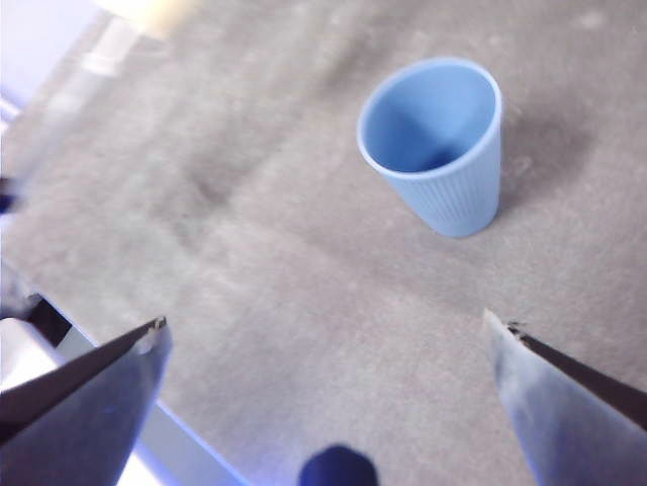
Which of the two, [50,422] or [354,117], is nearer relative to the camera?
[50,422]

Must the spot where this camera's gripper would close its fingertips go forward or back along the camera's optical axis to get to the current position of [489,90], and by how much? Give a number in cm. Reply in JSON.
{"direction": "forward", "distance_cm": 11.8}

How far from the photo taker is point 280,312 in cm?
37.2

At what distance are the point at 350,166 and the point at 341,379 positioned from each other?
7.19 inches

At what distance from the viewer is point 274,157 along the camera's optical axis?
447 mm

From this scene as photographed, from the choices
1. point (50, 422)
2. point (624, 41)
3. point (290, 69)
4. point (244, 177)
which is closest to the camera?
point (50, 422)

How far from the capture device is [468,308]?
31.1 cm

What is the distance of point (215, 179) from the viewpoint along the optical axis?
0.468m

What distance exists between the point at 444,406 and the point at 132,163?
1.442ft

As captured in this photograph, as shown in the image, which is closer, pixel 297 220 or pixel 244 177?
pixel 297 220

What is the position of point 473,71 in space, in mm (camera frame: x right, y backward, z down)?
(80, -259, -96)

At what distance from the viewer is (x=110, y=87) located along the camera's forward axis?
63.4 centimetres

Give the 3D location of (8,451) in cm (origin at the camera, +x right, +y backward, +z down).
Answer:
(-5.0, -7.0, 3.3)

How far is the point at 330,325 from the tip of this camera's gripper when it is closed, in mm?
218

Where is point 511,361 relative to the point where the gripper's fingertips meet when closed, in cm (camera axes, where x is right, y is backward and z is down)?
(4.6, 1.8, 0.5)

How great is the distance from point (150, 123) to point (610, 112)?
1.586 feet

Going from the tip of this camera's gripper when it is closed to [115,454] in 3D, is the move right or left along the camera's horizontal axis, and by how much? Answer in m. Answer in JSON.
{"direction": "left", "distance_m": 0.047}

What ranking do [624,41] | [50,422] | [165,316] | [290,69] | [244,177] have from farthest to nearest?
[290,69] → [244,177] → [165,316] → [624,41] → [50,422]

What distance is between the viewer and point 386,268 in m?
0.348

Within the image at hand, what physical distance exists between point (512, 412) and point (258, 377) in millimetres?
268

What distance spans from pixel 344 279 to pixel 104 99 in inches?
18.67

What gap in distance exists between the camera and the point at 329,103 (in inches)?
17.57

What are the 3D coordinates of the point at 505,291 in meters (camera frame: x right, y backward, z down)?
(0.116, -0.305, 0.033)

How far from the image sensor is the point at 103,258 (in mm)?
490

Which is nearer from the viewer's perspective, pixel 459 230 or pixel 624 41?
pixel 459 230

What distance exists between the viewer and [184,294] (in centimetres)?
42.2

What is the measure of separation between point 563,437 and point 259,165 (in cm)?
39.2
